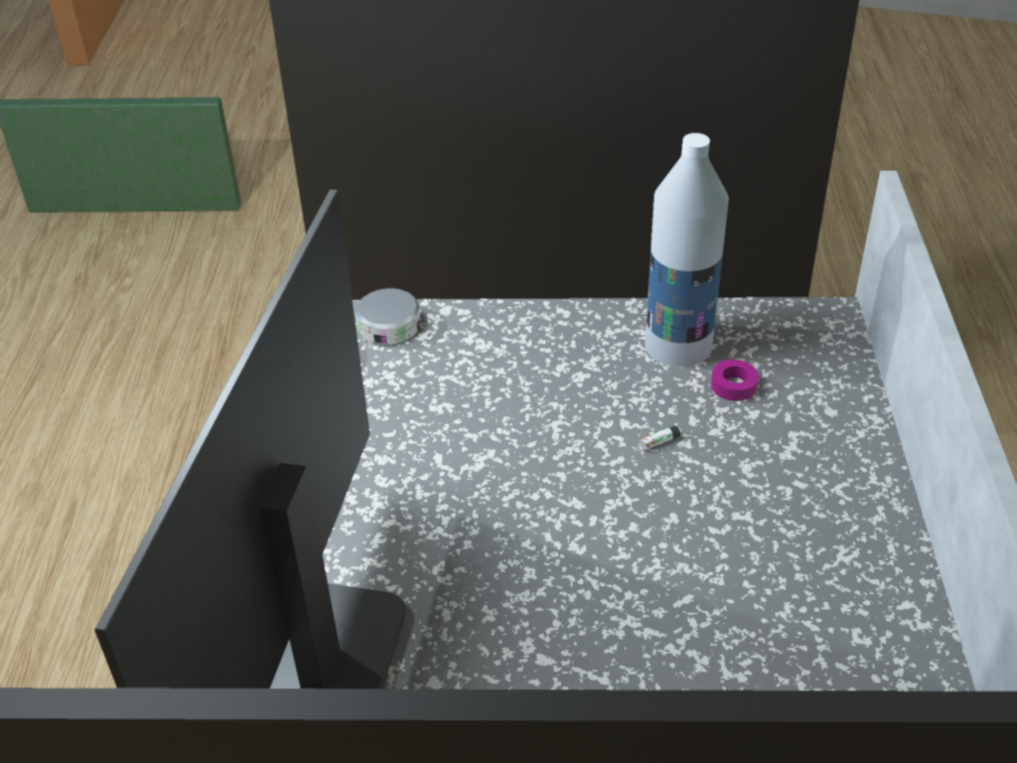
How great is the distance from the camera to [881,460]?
4.966 feet

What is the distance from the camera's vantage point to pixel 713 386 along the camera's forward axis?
1.607 metres

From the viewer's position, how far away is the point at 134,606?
0.877m

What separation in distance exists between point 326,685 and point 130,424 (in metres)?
1.433

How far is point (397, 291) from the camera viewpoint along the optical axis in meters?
1.723

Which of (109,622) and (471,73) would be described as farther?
(471,73)

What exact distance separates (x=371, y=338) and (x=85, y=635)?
0.884 m

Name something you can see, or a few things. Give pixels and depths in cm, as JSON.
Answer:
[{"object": "bottle", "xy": [685, 258], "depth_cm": 153.2}, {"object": "can", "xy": [388, 316], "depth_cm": 168.3}]

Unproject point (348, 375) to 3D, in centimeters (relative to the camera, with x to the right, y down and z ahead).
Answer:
(-16.8, -0.7, 132.7)

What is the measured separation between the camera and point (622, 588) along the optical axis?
137.8 centimetres

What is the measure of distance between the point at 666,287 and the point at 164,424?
4.440 feet

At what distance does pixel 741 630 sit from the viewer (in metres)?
1.334

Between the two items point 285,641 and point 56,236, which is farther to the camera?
point 56,236

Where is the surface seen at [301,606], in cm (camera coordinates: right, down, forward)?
(-19.3, 21.0, 118.5)

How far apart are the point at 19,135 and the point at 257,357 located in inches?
87.85

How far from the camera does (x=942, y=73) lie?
357.1 cm

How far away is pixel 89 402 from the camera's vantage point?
2.623m
